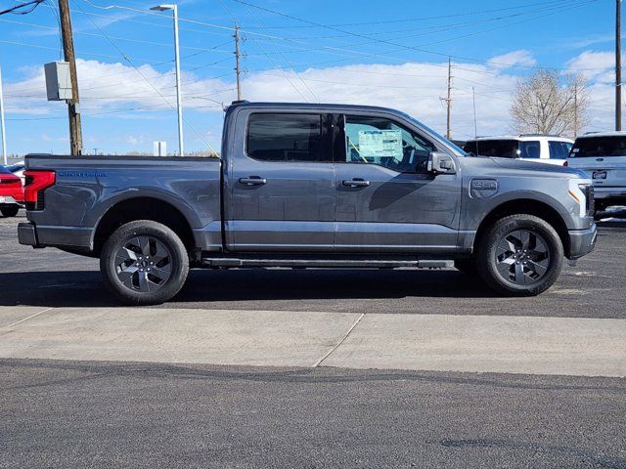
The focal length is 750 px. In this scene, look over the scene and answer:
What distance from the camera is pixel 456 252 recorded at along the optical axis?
7.96 metres

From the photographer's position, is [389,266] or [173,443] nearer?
[173,443]

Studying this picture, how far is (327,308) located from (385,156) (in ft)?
5.64

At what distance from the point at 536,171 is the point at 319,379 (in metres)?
3.90

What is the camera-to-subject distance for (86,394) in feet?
16.7

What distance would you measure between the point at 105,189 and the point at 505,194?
4.18m

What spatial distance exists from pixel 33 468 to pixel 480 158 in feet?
18.4

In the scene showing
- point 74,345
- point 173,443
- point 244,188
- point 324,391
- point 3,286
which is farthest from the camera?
point 3,286

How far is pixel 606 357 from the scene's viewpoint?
5801 mm

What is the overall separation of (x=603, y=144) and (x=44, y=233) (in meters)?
12.9

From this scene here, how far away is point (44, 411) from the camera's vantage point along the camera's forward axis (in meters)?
4.75

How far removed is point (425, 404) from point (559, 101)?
7085cm

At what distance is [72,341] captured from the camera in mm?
6582

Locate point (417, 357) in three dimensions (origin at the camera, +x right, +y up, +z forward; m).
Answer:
(0.82, -0.97, 5.89)

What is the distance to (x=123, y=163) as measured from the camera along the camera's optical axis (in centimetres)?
774

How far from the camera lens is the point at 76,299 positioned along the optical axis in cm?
846

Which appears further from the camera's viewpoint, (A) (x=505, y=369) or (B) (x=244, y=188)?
(B) (x=244, y=188)

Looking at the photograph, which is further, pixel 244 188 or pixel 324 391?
pixel 244 188

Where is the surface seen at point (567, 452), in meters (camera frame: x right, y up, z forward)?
(1.35, -1.16, 3.96)

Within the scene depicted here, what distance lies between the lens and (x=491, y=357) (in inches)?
230

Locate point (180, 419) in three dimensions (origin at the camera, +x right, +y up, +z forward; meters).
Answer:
(-0.81, -1.14, 4.57)

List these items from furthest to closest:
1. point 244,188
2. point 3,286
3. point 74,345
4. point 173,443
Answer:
point 3,286
point 244,188
point 74,345
point 173,443

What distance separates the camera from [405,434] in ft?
14.0
